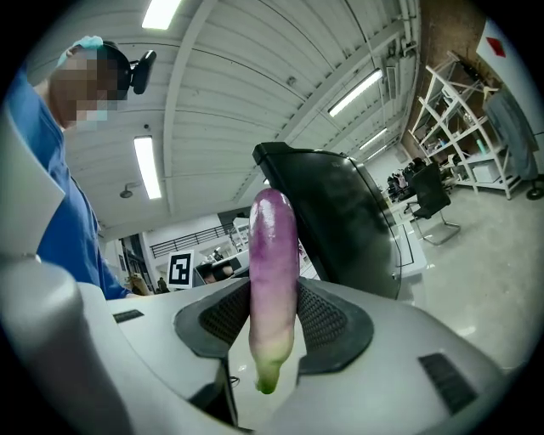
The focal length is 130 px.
Along the viewing direction, how far away is point (160,211)?
8.3 ft
How far is point (363,108) away from the eggplant at (273,279)?
13.9 ft
Need to know if the eggplant at (273,279) is further from the camera than point (175,115). (yes/no)
no
Who's closer to the camera, point (363,108) or point (370,151)?
point (363,108)
Where along the depth axis is point (160,179), counting from the camera?
5.8 ft
Let me know the depth of point (218,157).
7.2 ft
Point (233,155): more than 18 ft from the lens or not? (yes/no)
no
